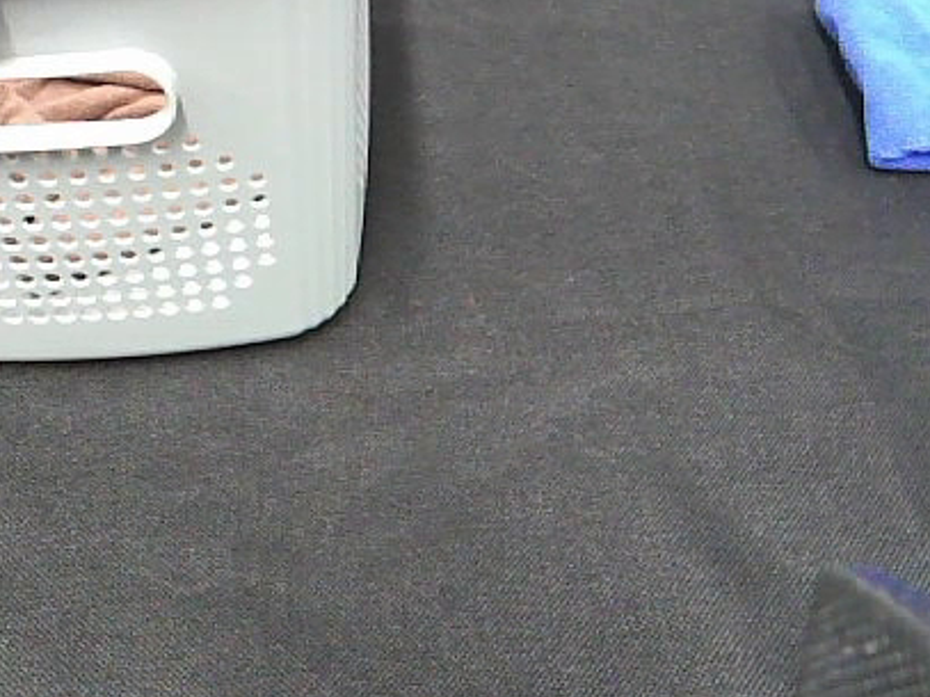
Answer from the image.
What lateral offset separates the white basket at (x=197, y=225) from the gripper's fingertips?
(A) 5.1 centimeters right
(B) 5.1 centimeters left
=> (B)
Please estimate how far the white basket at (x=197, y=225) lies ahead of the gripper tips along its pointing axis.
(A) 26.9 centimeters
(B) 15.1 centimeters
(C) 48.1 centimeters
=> (A)
